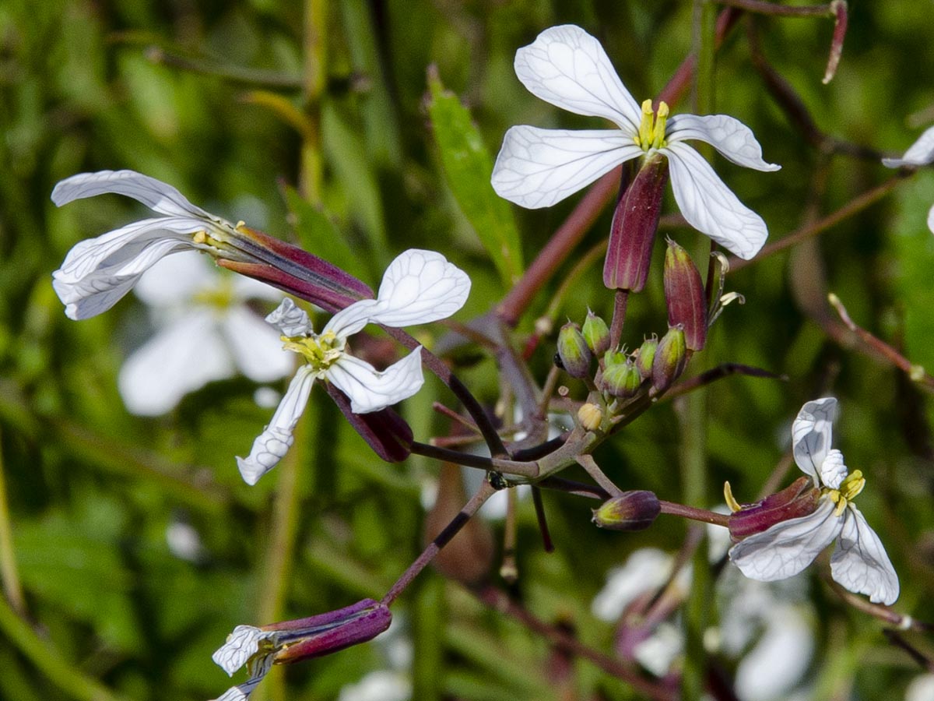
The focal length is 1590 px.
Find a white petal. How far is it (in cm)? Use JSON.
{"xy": [127, 187], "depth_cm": 12.5}
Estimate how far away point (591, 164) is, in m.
0.124
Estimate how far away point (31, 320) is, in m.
0.229
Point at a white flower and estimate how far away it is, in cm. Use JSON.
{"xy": [635, 136], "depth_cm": 13.0}
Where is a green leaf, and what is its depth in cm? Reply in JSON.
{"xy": [475, 179], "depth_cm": 16.1}
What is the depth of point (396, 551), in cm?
20.9
